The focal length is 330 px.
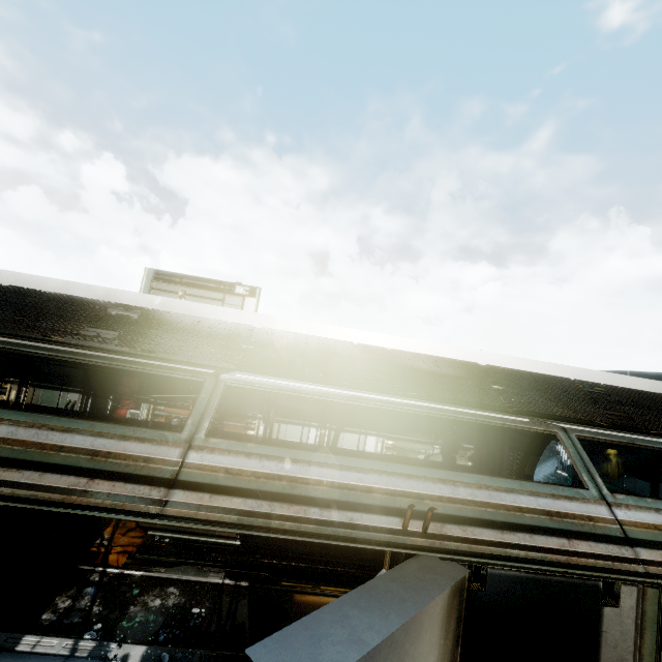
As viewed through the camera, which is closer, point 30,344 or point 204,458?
point 204,458

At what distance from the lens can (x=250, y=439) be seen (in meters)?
10.3

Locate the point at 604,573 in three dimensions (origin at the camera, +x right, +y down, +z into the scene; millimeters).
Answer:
(1981, 1756, 2396)

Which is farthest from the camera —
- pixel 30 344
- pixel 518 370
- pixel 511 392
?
pixel 518 370

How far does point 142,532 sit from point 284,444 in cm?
412

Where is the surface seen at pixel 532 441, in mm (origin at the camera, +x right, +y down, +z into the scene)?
(5304, 2904, 8727)

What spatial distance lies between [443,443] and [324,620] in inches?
404

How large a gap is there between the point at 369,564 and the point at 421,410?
623 cm

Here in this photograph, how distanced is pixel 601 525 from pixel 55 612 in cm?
731

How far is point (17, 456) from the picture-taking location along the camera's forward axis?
7.69 feet

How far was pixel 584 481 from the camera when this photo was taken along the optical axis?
119 inches

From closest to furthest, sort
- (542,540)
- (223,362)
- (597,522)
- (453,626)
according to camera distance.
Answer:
(453,626) → (542,540) → (597,522) → (223,362)

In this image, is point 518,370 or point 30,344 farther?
point 518,370

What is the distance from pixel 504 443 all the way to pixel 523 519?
837cm

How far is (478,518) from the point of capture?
259 centimetres

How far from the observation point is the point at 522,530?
2.59m

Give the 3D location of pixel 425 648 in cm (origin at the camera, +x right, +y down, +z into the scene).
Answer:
(51, 171, 178)

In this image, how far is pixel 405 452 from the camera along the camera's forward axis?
10.5m

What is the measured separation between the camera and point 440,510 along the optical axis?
2.59 meters

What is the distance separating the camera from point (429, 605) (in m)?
1.80

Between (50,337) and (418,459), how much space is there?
977 cm

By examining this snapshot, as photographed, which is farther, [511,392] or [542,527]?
[511,392]

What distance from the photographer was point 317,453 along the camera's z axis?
2.77 meters
